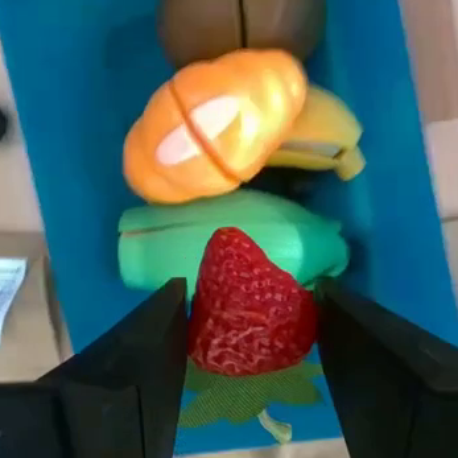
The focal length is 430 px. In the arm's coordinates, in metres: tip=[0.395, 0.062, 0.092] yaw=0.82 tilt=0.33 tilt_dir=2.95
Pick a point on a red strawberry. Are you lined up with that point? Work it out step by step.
Red strawberry: pixel (252, 320)
Spot straight below the gripper: (257, 295)
Error right in the picture ≈ 0.001 m
Error up in the picture ≈ -0.001 m
Picture right, in the arm's axes = (cos(yaw), sin(yaw)) = (cos(0.82), sin(0.82)) = (0.682, 0.731)
Picture up, in the arm's axes = (-sin(yaw), cos(yaw)) = (-0.731, 0.682)
Move = error right × picture right + error up × picture up = 0.001 × (0.682, 0.731) + (-0.001) × (-0.731, 0.682) = (0.001, 0.000) m
Target = tip + move = (0.395, 0.062) + (0.001, 0.000) = (0.396, 0.062) m
Length of the move = √(0.001² + 0.000²) = 0.001 m
Lined up (within 0.02 m)? 0.001 < 0.02, so yes
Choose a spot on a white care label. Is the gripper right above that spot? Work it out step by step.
White care label: pixel (3, 269)
Spot straight below the gripper: (257, 295)
Error right in the picture ≈ -0.138 m
Error up in the picture ≈ -0.015 m (measured in the arm's xy plane; from this camera angle, the point appears above the landing spot)
Picture right, in the arm's axes = (cos(yaw), sin(yaw)) = (cos(0.82), sin(0.82)) = (0.682, 0.731)
Picture up, in the arm's axes = (-sin(yaw), cos(yaw)) = (-0.731, 0.682)
Move = error right × picture right + error up × picture up = -0.138 × (0.682, 0.731) + (-0.015) × (-0.731, 0.682) = (-0.083, -0.111) m
Target = tip + move = (0.395, 0.062) + (-0.083, -0.111) = (0.312, -0.049) m
Length of the move = √((-0.083)² + (-0.111)²) = 0.139 m
Lined up (within 0.02 m)? 0.139 ≥ 0.02, so no
